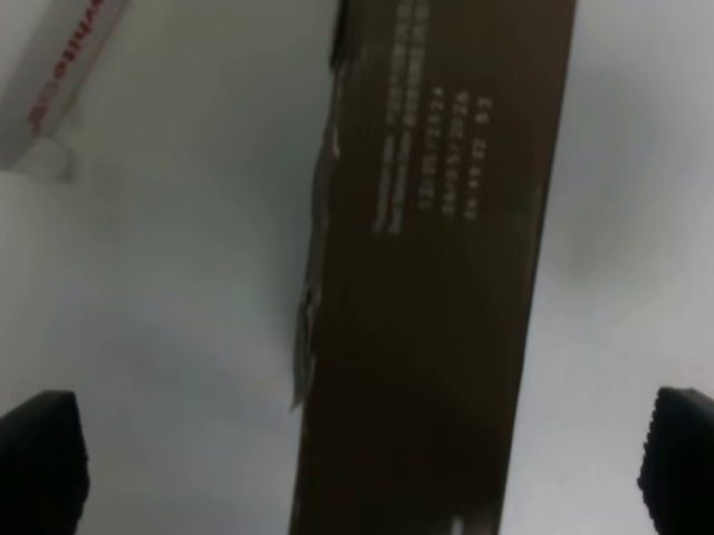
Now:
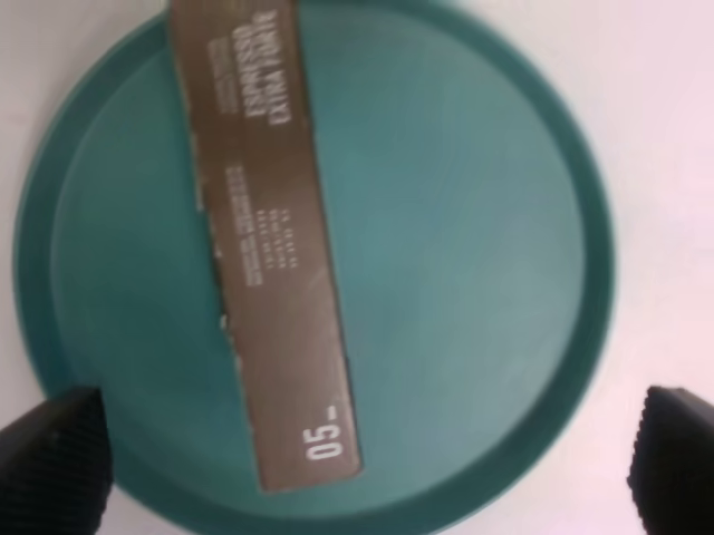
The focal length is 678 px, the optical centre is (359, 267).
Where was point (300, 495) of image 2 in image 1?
out of view
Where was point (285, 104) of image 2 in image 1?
out of view
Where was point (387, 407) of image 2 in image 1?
out of view
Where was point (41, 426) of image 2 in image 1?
on the gripper
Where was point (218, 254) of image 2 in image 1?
moved
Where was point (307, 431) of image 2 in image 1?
out of view
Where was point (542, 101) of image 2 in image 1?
out of view
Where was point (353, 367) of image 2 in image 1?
out of view
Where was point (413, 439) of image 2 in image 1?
out of view
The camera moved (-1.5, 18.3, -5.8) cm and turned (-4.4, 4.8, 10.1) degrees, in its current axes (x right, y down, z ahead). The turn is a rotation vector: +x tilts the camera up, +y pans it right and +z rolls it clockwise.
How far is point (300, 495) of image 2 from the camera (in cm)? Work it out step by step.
Same point in image 1: out of view, so can't triangulate
Estimated depth ≈ 29.7 cm
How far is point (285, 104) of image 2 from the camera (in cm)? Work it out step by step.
Same point in image 1: out of view, so can't triangulate
Estimated depth ≈ 18.5 cm
